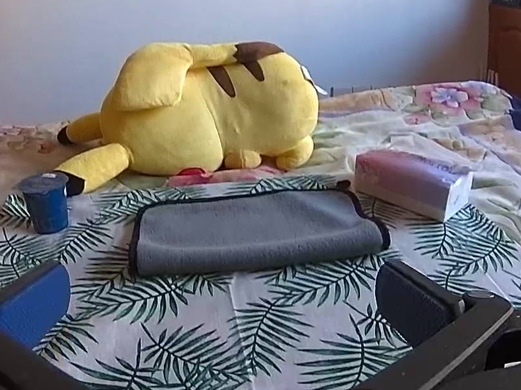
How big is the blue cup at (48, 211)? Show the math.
Physical span: about 7.8 cm
Opposite edges: (41, 174), (52, 233)
Span in pixels = sqrt((52 - 41)^2 + (233 - 174)^2) = 60 px
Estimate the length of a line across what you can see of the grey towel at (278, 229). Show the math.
Physical span: about 27.7 cm
Opposite edges: (131, 244), (375, 220)
Span in pixels = sqrt((375 - 131)^2 + (244 - 220)^2) = 245 px
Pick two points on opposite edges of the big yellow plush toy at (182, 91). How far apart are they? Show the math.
Physical span: about 21.0 cm
Opposite edges: (177, 43), (192, 167)
Span in pixels = sqrt((192 - 177)^2 + (167 - 43)^2) = 125 px
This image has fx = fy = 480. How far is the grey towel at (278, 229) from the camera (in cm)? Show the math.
Distance from the camera = focal length * physical span / span in pixels = 480 * 27.7 / 245 = 54.3 cm
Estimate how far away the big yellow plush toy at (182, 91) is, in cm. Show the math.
Distance from the camera = focal length * physical span / span in pixels = 480 * 21.0 / 125 = 80.6 cm
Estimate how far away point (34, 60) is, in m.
1.706
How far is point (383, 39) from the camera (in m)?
1.790
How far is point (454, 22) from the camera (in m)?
1.778
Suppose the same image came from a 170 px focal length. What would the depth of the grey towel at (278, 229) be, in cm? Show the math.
Distance from the camera = focal length * physical span / span in pixels = 170 * 27.7 / 245 = 19.2 cm
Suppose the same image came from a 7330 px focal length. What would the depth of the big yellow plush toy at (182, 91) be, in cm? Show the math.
Distance from the camera = focal length * physical span / span in pixels = 7330 * 21.0 / 125 = 1231.4 cm
